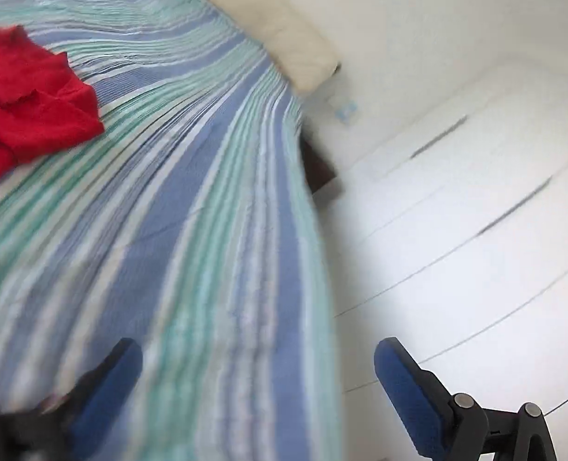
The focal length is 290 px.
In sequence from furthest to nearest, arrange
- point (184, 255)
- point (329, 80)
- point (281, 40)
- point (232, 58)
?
point (329, 80)
point (281, 40)
point (232, 58)
point (184, 255)

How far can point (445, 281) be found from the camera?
1.046 meters

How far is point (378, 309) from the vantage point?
3.959ft

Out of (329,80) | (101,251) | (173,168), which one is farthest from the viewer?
(329,80)

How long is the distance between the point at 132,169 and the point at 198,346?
0.770ft

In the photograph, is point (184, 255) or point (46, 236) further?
point (184, 255)

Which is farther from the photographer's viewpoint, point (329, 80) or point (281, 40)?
point (329, 80)

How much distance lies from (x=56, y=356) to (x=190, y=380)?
0.419 feet

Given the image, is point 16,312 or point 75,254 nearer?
point 16,312

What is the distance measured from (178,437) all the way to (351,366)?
1.071 metres

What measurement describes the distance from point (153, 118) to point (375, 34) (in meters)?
1.748

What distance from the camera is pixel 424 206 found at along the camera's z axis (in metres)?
1.375

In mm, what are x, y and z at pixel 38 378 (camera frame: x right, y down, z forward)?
(-172, 101, 123)

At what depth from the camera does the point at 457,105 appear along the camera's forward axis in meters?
1.619

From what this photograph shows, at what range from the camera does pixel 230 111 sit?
0.770 meters

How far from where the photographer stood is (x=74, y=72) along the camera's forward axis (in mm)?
308

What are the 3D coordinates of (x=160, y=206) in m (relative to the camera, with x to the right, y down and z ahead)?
(-0.152, -0.032, 0.328)

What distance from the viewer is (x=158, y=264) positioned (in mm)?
279

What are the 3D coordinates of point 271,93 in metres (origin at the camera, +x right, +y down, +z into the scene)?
(-0.048, -0.681, 1.293)

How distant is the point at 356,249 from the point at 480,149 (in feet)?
3.147

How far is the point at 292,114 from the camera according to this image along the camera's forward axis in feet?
4.506

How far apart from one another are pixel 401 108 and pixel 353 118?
1.231ft

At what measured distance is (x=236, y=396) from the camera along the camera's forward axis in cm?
25.3
